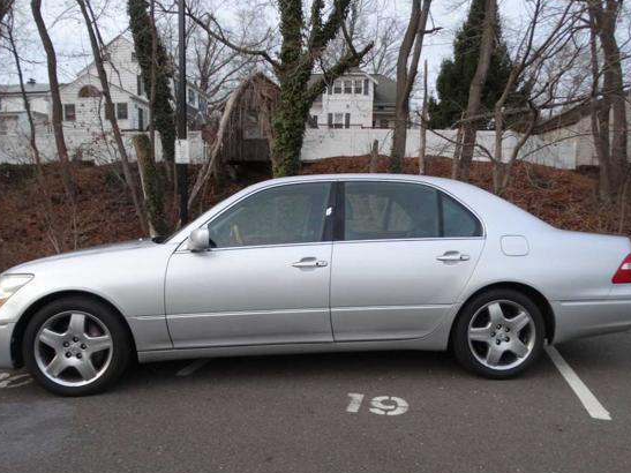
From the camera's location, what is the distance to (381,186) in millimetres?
4347

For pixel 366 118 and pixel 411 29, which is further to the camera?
pixel 366 118

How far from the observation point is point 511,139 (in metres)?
18.1

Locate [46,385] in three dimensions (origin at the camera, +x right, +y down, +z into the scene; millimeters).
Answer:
(-1934, 1074, 3881)

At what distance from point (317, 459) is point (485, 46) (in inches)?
398

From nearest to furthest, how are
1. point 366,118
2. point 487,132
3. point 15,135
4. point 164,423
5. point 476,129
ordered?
point 164,423, point 476,129, point 487,132, point 15,135, point 366,118

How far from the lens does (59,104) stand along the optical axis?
54.2ft

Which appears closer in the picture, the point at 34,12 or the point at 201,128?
the point at 34,12

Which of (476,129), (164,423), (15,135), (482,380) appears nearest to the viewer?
(164,423)

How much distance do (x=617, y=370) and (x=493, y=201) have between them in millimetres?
1781

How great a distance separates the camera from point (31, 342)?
3.82 m

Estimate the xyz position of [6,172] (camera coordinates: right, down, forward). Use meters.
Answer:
(-10.98, -2.27, 19.30)

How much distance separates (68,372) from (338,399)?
77.8 inches

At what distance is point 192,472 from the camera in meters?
2.90

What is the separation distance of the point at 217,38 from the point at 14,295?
8.70 metres

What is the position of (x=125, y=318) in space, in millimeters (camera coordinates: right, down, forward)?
(-1355, 587, 3863)

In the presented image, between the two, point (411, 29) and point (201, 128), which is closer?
point (411, 29)

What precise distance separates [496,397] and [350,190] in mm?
1845

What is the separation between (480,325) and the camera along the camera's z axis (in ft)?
13.7

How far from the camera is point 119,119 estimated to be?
3445 cm

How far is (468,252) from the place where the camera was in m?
4.11

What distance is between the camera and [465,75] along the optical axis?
83.3ft

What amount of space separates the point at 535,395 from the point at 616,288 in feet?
3.46
